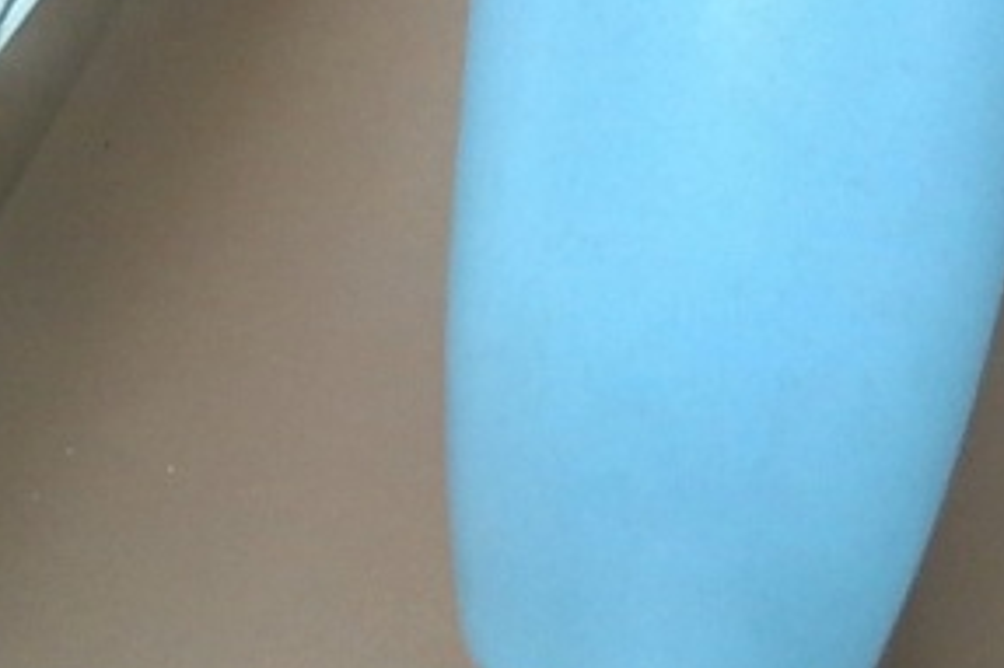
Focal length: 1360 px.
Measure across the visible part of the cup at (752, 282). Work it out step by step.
Real size ≈ 7.3 cm
Opposite edges: (448, 249), (997, 310)
Apparent size = sqrt((997 - 448)^2 + (310 - 249)^2) = 552 px
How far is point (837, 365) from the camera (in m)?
0.16
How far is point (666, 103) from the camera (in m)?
0.16
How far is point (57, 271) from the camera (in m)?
0.59
